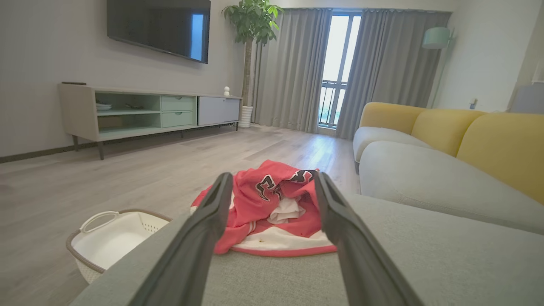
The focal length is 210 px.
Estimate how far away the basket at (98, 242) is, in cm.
66.2
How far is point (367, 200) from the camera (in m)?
0.48
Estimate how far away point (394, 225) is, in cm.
37.2
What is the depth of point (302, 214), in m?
0.35
